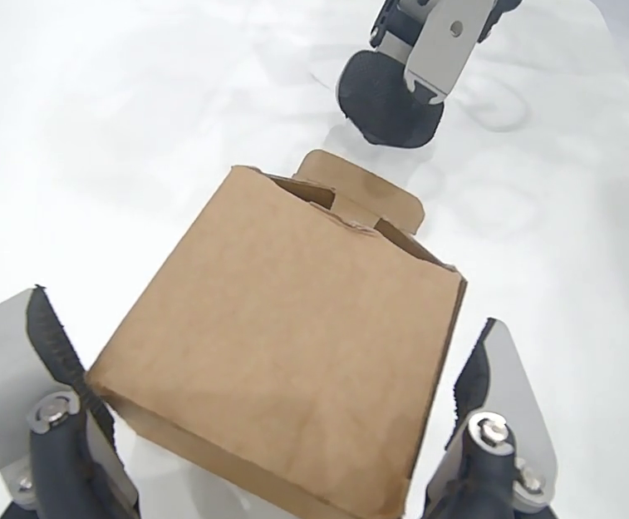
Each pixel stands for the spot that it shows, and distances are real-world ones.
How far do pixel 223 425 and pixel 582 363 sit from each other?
0.224 metres

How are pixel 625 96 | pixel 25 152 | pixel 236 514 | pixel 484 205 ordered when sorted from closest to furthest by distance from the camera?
pixel 236 514
pixel 25 152
pixel 484 205
pixel 625 96

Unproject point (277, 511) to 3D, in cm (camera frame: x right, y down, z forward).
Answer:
(-1.5, 10.1, 14.8)

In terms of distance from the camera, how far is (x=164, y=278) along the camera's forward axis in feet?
0.347

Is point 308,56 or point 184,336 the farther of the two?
point 308,56

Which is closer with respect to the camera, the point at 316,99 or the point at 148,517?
the point at 148,517

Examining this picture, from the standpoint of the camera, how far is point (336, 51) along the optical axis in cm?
32.5

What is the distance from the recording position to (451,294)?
130 mm

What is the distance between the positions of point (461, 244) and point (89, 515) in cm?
23.7

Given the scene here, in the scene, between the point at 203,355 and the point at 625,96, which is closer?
the point at 203,355

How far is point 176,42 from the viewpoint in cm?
28.8

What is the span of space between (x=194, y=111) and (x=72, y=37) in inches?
4.13

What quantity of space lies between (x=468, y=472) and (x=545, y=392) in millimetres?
165

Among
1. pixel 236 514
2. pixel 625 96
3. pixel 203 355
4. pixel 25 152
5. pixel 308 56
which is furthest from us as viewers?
pixel 625 96

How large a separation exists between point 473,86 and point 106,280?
0.317m

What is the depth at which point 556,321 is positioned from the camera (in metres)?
0.239

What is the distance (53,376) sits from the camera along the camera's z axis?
7.8 centimetres

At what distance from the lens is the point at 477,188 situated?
283mm

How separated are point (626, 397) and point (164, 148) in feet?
0.983

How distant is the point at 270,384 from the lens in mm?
96

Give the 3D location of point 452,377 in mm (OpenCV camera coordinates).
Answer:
(70, 60, 202)

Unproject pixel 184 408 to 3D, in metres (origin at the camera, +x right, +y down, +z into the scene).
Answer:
(-0.030, 0.035, 0.088)

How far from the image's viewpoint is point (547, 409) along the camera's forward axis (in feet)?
0.675
